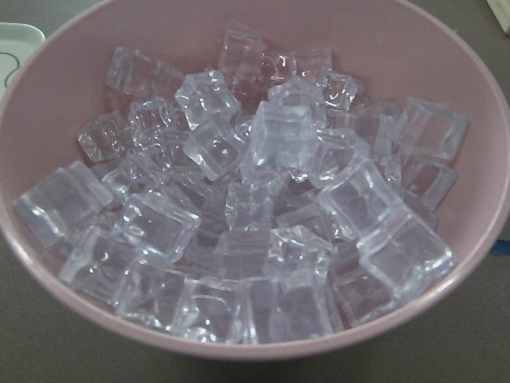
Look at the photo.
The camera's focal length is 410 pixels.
Operator: Would cropping away the right half of the photo leave the ice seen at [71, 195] in it?
Robot: yes
Operator: Should the camera swing right or left to carry the ice away from the centre of the view?
Robot: right
